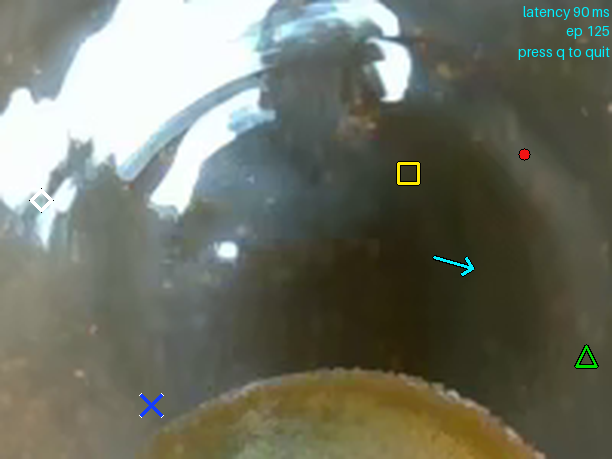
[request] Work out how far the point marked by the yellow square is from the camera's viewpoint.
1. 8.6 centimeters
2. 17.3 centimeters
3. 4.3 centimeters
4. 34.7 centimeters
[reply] 2
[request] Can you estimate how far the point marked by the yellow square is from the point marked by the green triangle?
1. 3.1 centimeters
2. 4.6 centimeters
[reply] 2
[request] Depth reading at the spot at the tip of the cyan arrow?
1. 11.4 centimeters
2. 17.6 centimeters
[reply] 2
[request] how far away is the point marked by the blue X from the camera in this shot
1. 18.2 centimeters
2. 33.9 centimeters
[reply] 1
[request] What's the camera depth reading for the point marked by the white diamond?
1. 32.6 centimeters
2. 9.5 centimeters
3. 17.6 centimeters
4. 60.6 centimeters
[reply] 3
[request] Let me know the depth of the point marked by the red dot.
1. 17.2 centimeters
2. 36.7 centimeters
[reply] 1
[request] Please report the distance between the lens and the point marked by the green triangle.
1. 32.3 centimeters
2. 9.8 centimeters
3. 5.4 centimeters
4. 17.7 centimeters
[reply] 4
